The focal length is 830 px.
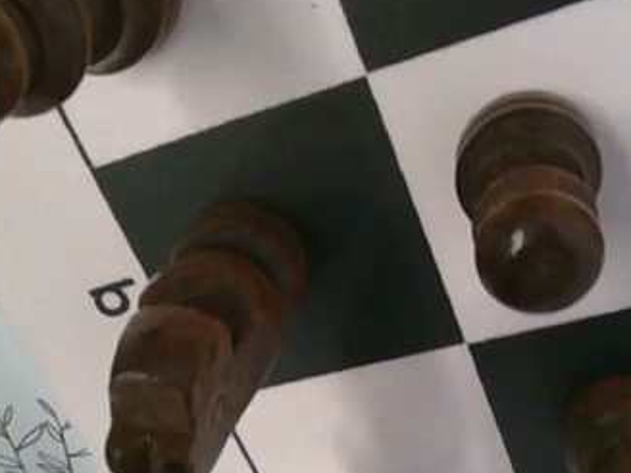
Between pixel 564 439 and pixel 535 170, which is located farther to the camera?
pixel 564 439

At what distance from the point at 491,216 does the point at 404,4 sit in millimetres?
28

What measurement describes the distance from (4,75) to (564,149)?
5.2cm

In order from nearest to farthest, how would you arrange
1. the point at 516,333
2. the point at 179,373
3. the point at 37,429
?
the point at 179,373 → the point at 516,333 → the point at 37,429

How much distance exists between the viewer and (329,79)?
9.4cm

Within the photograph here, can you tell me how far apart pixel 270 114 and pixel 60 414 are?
0.060 metres

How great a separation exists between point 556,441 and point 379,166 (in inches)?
1.80

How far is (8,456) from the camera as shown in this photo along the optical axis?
131 mm

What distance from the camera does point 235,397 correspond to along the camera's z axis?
0.083 metres

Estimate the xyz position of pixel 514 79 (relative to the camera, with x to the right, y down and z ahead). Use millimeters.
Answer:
(22, -17, 90)

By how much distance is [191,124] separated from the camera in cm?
9.9

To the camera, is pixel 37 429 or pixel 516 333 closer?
pixel 516 333

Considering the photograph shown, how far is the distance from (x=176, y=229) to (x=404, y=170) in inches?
1.20

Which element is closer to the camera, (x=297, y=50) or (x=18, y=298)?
(x=297, y=50)

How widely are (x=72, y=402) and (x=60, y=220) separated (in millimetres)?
30

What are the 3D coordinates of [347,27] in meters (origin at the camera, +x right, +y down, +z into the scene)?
(0.003, -0.023, 0.091)

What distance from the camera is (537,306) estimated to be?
73 mm

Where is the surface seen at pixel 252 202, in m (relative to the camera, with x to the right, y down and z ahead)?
(-0.008, -0.004, 0.101)

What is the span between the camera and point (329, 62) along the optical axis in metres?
0.093

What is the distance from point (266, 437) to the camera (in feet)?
0.389

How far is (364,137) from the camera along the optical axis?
9.6cm

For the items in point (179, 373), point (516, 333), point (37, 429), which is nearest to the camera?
point (179, 373)

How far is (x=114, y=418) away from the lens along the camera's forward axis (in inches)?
2.92
